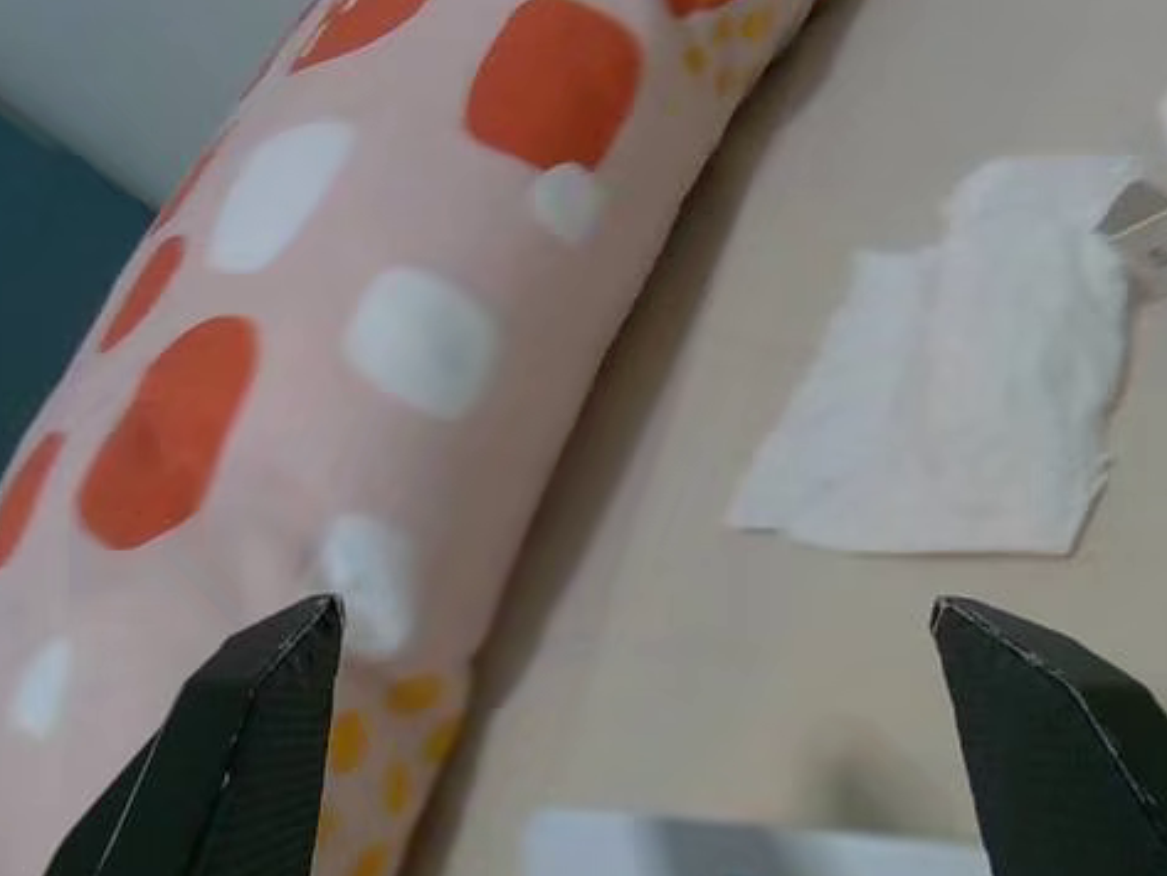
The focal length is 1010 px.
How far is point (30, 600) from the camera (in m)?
0.271
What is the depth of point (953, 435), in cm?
23.0
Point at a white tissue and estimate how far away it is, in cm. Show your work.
Position in the image: (941, 430)
Edge pixels: (909, 552), (965, 181)
Apparent size = sqrt((965 - 909)^2 + (552 - 181)^2) = 375 px
Physical size ≈ 9.0 cm
Distance from the camera = focal length * physical size / apparent size = 1010 * 9.0 / 375 = 24.2 cm
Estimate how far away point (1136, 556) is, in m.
0.190
